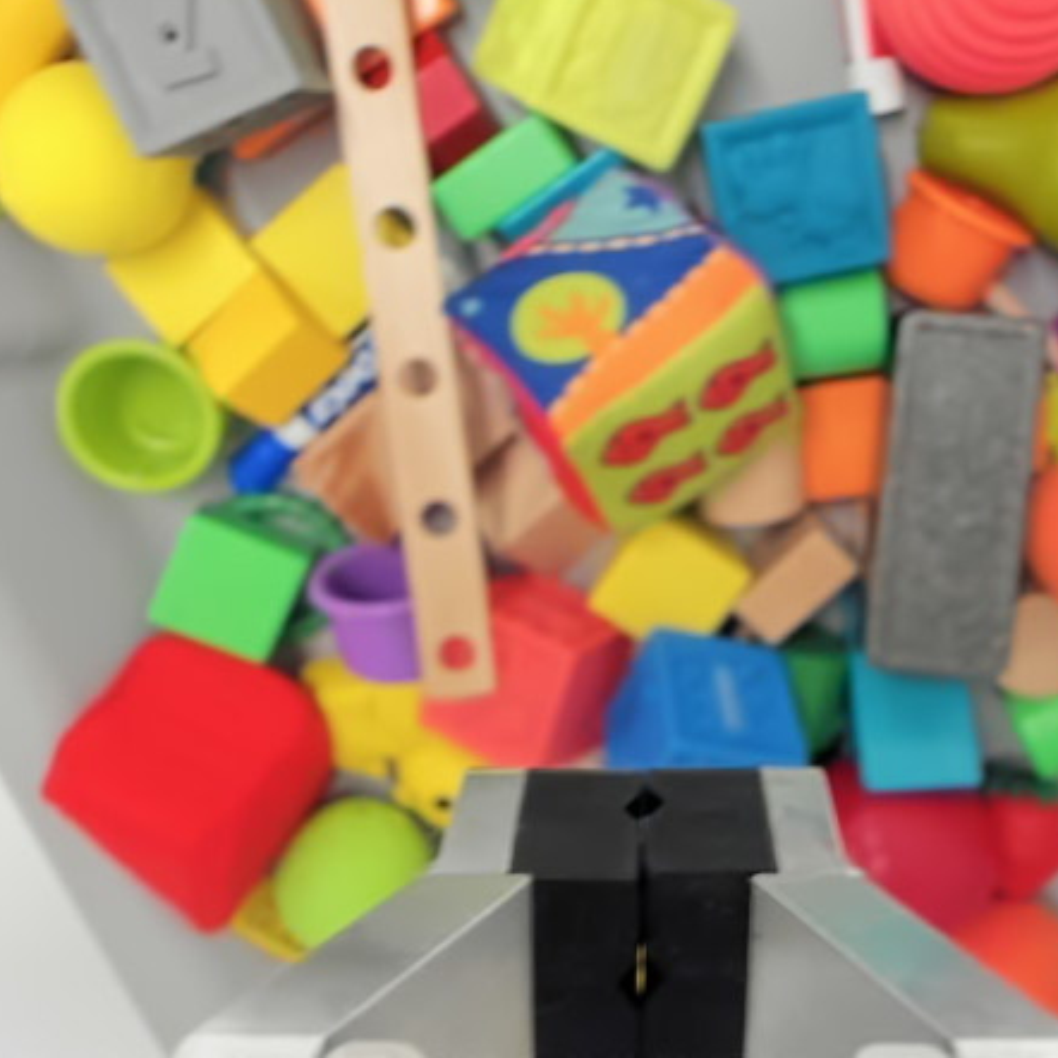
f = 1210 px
Planning a pinch grasp on the red block near (197, 764): how wide is it? 8.8cm
Let me know the depth of the red block near (197, 764). 44.1cm
